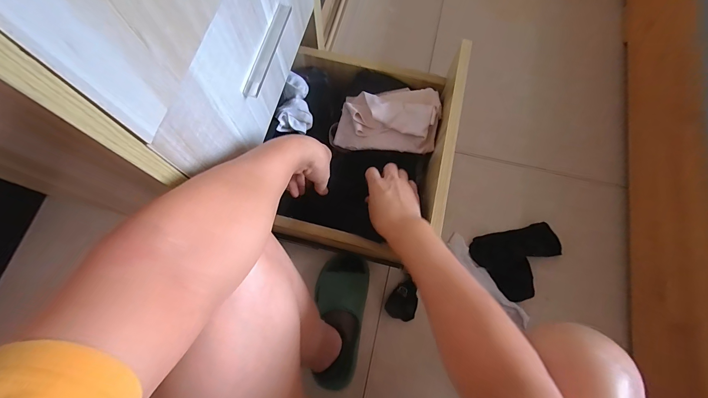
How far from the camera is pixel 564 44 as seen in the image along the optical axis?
897mm

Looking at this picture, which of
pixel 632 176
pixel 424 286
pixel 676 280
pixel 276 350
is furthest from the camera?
pixel 632 176

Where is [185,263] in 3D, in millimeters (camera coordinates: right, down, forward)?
(-113, 43, 212)

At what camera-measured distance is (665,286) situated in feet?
2.003

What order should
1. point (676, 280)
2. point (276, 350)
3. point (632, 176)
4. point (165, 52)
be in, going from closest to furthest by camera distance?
point (165, 52), point (276, 350), point (676, 280), point (632, 176)

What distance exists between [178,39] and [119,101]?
7.1 cm

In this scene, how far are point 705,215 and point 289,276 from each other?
0.715 m

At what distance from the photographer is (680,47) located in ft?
2.194

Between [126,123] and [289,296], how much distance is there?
213 mm

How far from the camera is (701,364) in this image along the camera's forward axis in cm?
50.1

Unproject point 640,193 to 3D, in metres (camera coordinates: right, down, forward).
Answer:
(0.639, -0.013, 0.706)

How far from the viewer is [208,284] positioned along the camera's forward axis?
22.7 centimetres

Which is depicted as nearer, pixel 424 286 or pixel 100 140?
pixel 100 140

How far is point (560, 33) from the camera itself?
0.910m

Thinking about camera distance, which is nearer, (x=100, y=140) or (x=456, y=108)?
(x=100, y=140)

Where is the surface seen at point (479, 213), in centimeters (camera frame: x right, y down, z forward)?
(31.0, 3.7, 78.3)

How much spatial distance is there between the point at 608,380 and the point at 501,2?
39.38 inches

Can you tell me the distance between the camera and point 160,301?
0.196 m

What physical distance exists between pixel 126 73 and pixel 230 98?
0.466ft

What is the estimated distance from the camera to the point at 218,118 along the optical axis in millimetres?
320

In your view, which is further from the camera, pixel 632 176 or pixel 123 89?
pixel 632 176

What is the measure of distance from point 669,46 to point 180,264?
3.361ft

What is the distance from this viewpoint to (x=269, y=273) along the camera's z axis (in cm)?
30.8
